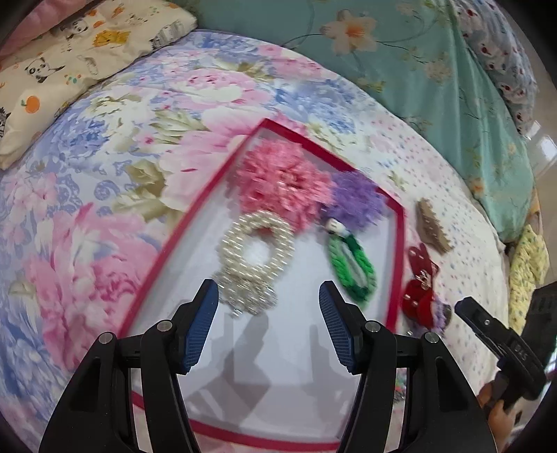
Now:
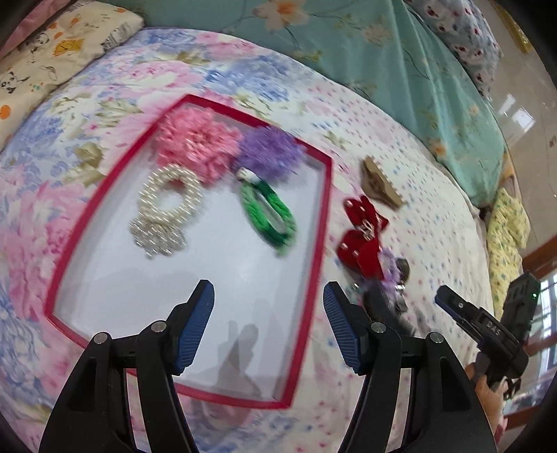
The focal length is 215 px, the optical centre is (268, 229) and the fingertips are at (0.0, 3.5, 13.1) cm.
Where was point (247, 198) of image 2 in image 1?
[335, 252]
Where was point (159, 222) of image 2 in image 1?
[248, 279]
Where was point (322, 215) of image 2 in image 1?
[396, 268]
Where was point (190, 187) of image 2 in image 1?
[283, 239]
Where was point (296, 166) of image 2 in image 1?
[378, 218]
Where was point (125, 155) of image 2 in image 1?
[203, 191]
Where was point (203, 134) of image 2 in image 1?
[293, 174]
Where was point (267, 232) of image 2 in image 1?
[351, 289]
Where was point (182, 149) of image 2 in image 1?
[274, 192]
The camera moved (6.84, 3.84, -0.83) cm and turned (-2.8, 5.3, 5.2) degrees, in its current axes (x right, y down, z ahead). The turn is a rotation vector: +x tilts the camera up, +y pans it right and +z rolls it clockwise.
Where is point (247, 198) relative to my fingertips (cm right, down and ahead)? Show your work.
Same point in image 1: (335, 252)
Lens distortion: small
With the camera's turn undone = (335, 252) rotated by (2.8, -5.3, -5.2) degrees = (315, 236)
Shift in x = 315 - 247 = 68 px
Pixels from centre = 315 - 268 = 47 px
Depth = (focal length · move right - pixels from centre · move ahead) / shift = (215 · 6.84 - 47 · (-0.83)) / 68 = (1470.6 - (-39.01)) / 68 = 1509.61 / 68 = 22.2 cm
Right of the camera = (x - centre x) · depth / focal length = (247 - 268) · 22.2 / 215 = -2.2 cm
Down from the camera = (y - centre y) · depth / focal length = (198 - 229) · 22.2 / 215 = -3.2 cm
From the fingertips = (right, down, depth) - fingertips = (-2.2, -3.2, 22.2) - (0.0, 3.5, 13.1) = (-2.2, -6.7, 9.1) cm
Between the fingers? no
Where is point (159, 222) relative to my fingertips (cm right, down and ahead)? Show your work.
Same point in image 1: (248, 279)
Lens distortion: too large to triangulate
Depth ≈ 17.1 cm
Right of the camera ≈ -9.6 cm
Down from the camera ≈ -0.6 cm
From the fingertips = (right, down, depth) - fingertips = (-9.6, -0.6, 17.1) - (0.0, 3.5, 13.1) = (-9.6, -4.1, 4.0) cm
Between the fingers? no
